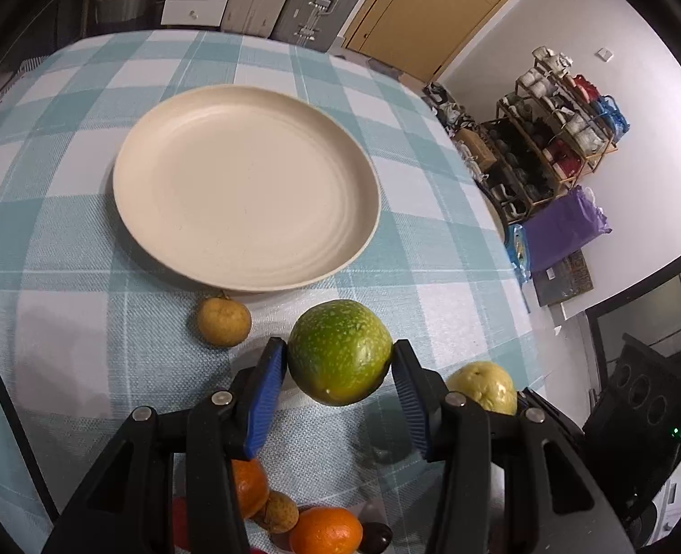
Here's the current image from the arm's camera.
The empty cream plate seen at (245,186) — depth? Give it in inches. 8.3
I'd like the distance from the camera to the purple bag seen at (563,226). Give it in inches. 46.5
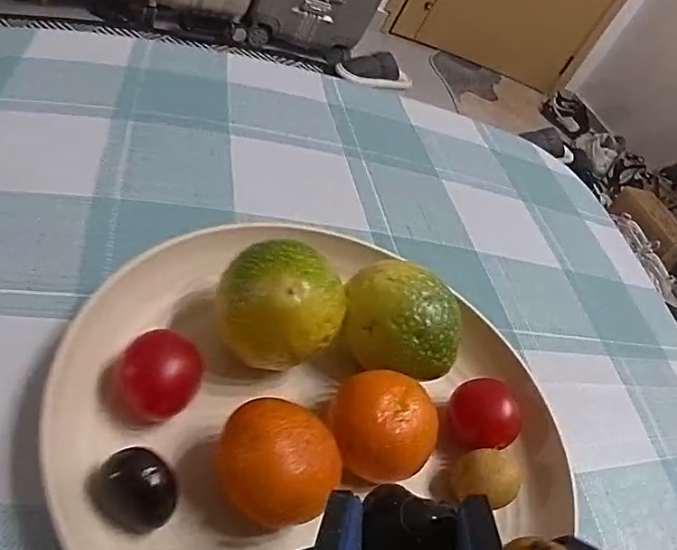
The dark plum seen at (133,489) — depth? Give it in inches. 6.3
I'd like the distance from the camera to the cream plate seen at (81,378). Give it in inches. 7.4
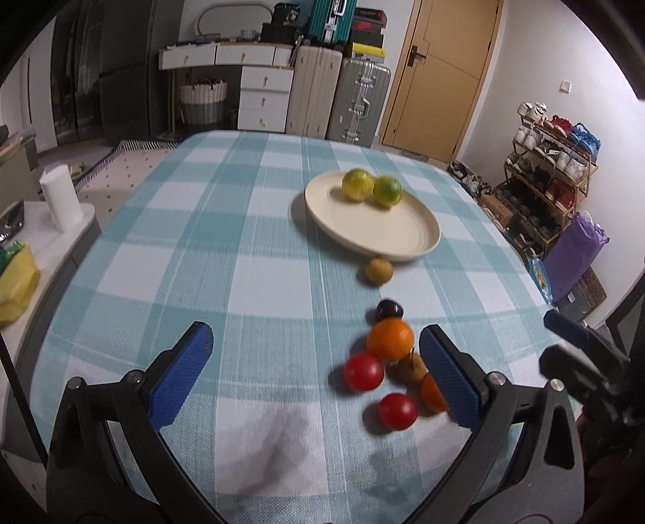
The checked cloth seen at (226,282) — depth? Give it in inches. 10.1
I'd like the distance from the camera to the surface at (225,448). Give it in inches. 5.4
